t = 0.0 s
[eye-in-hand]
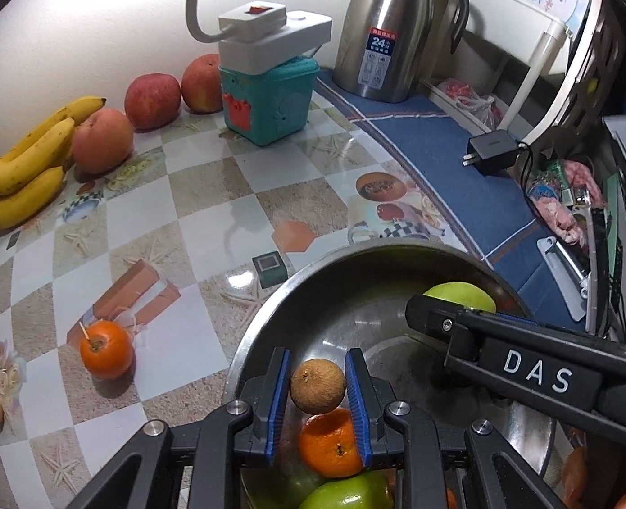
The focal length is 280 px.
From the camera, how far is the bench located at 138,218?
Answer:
8.0 inches.
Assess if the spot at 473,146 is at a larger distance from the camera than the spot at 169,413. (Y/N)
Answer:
Y.
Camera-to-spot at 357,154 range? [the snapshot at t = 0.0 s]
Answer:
11.0 inches.
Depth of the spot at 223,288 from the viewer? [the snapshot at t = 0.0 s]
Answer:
7.2 inches.
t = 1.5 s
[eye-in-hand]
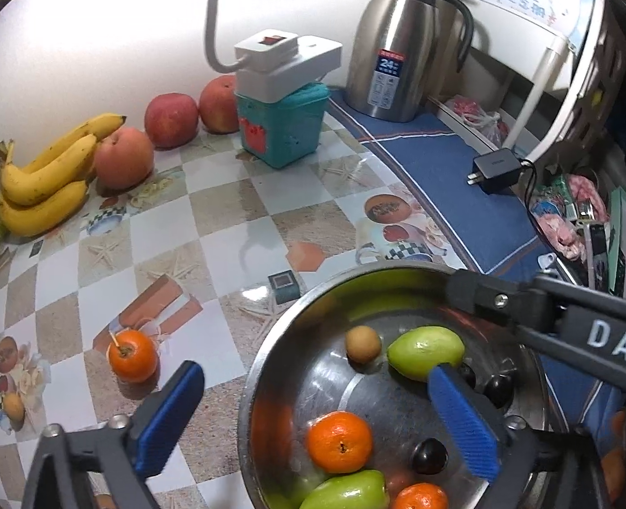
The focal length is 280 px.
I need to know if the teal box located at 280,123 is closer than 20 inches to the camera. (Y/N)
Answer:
Y.
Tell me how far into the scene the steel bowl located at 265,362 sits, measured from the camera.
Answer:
5.9 inches.
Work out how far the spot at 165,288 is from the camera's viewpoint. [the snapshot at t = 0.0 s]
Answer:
6.9 inches.
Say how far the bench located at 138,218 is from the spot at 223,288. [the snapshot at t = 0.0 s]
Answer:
4.2 inches.
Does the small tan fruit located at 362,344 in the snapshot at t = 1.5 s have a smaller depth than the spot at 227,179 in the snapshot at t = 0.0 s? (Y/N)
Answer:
Y.
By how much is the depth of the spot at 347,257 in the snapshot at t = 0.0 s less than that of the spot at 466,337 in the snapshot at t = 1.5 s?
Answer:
1.0 inches.
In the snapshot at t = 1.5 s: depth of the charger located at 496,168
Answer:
11.8 inches.
